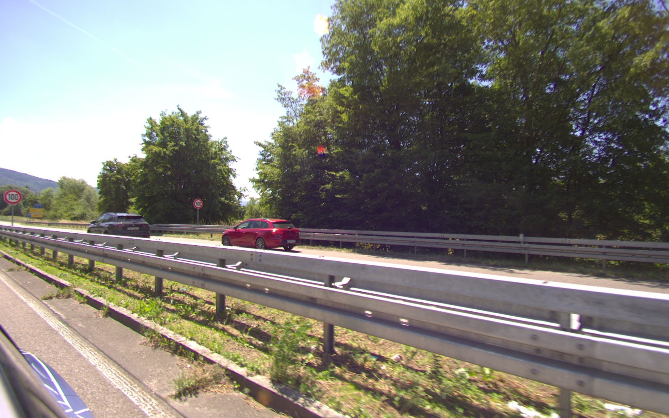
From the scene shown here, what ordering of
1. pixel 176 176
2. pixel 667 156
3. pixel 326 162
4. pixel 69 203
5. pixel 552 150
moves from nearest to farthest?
pixel 667 156 → pixel 552 150 → pixel 326 162 → pixel 176 176 → pixel 69 203

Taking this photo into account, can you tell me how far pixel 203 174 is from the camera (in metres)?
36.4

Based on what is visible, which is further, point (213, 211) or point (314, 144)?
point (213, 211)

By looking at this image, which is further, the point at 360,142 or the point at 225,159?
the point at 225,159

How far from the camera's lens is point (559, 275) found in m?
10.1

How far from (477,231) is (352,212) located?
263 inches

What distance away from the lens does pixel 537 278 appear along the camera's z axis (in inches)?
357

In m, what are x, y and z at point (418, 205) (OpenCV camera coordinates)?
(4.30, -0.12, 16.67)

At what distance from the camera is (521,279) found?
29.6 ft

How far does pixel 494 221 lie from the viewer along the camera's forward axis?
45.8 feet

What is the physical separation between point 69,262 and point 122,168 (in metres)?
43.0

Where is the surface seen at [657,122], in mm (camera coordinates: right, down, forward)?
(11895, -3003, 12605)

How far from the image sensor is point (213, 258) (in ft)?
45.1

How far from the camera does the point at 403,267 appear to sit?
36.7 feet

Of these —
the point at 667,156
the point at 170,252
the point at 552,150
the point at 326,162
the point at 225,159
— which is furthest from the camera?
the point at 225,159

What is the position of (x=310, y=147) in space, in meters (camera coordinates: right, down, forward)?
(-1.13, -3.58, 21.21)

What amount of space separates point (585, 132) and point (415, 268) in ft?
31.3

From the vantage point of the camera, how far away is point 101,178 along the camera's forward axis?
148 ft

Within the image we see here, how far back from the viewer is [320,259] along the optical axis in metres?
13.6

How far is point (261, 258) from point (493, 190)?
948 cm

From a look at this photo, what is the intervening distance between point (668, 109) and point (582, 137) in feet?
10.6

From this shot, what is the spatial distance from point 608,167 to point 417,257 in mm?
7860

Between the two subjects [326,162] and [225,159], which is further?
[225,159]
